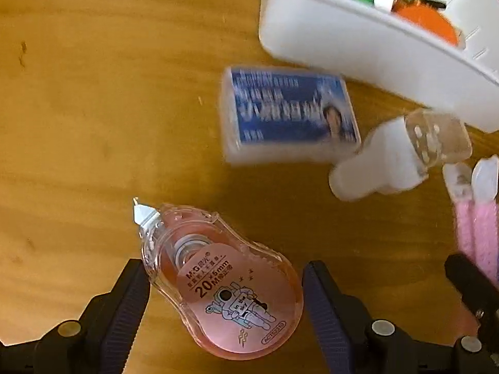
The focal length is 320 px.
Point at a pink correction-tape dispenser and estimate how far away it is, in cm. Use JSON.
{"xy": [223, 284], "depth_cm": 11.0}
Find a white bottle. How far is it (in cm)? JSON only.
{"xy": [372, 166], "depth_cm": 20.7}
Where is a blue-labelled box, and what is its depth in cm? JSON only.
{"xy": [290, 117], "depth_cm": 18.7}
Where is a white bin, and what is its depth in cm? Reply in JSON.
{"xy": [393, 47], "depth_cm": 18.8}
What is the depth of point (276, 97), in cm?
19.0
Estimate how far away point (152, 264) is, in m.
0.112
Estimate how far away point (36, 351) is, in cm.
6.2
